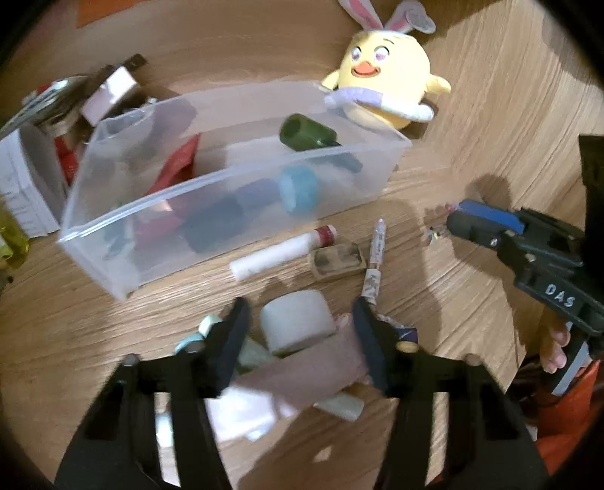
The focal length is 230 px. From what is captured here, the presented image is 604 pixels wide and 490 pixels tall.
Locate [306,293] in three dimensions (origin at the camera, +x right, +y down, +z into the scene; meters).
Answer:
(0.003, 0.027, 0.122)

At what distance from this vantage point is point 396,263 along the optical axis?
0.187m

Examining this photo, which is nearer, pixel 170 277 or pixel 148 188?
pixel 170 277

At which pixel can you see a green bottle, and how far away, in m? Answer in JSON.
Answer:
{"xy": [306, 134], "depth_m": 0.224}

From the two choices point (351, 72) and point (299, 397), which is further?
point (351, 72)

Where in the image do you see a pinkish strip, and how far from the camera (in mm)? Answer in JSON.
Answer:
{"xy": [317, 369], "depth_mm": 102}

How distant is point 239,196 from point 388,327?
104 millimetres

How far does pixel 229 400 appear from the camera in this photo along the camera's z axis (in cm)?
8.5

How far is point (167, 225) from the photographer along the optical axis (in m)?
0.114

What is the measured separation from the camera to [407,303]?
16.5 centimetres

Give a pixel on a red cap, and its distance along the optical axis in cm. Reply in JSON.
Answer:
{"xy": [325, 235], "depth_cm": 17.6}

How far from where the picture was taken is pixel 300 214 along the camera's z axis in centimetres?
18.2

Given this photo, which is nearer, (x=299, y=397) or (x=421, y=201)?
(x=299, y=397)

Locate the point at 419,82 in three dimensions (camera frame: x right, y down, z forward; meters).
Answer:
(0.167, -0.230, 0.239)

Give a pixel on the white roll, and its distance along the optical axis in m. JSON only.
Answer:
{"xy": [298, 324], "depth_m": 0.112}

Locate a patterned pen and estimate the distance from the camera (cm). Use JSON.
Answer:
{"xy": [374, 264], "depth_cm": 16.7}

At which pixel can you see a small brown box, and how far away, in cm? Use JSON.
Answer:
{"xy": [336, 260], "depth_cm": 16.8}

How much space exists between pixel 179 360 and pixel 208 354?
1.1 cm

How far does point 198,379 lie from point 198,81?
0.366 metres

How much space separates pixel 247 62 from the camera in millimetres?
267

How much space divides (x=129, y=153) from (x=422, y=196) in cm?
34.4

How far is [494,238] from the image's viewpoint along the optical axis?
111 millimetres

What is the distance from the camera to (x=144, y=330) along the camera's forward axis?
124mm
